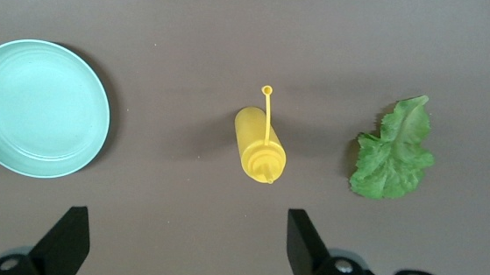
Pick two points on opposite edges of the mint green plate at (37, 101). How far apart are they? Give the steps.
Real size ≈ 19.6 cm
Edge pixels: (37, 40), (37, 177)
Apparent size = 177 - 40 = 137 px
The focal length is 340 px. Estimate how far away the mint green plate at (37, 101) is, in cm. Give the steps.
Depth = focal length * real size / apparent size = 340 * 19.6 / 137 = 48.6 cm
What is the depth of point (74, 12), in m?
0.459
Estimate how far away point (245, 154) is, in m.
0.362
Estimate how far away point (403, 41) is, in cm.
47.1
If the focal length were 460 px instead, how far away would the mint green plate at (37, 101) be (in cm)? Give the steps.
Depth = focal length * real size / apparent size = 460 * 19.6 / 137 = 65.8 cm
